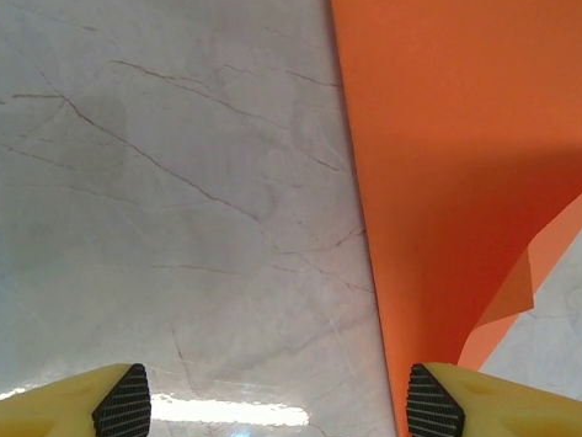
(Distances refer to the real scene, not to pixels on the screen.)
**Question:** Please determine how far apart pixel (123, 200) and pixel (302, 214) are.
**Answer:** 5.1 centimeters.

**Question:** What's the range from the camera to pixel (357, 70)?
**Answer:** 14.2 centimeters.

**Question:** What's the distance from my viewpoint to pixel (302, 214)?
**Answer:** 14.3 centimeters.

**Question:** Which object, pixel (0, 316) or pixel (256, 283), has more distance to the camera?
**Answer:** Pixel (256, 283).

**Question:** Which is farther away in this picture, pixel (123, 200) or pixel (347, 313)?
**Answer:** Pixel (347, 313).

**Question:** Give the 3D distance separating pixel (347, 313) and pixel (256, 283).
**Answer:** 3.4 centimeters.

